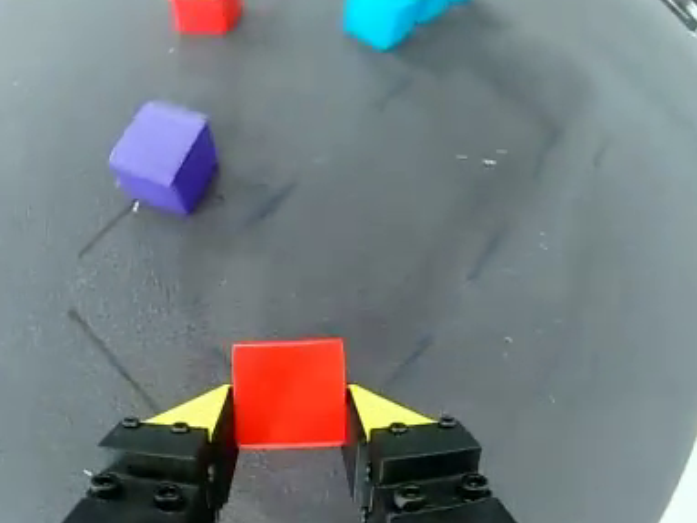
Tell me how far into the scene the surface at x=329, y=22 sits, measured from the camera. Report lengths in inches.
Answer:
~7.5 in.
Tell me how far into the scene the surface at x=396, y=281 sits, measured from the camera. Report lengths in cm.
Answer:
~15.1 cm.
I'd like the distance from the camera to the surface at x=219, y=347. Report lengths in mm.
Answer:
~134 mm.
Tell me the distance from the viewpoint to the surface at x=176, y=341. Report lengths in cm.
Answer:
~13.2 cm.
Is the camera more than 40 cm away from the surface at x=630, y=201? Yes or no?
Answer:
No.
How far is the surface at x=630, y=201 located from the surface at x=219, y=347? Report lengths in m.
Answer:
~0.236 m.
